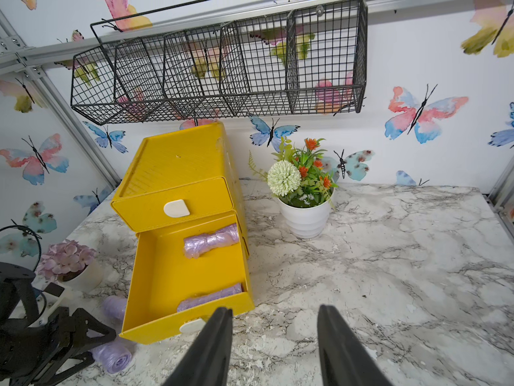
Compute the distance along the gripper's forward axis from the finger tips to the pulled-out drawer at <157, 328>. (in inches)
around 5.4 in

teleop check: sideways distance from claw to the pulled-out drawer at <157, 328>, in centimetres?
left by 16.1 cm

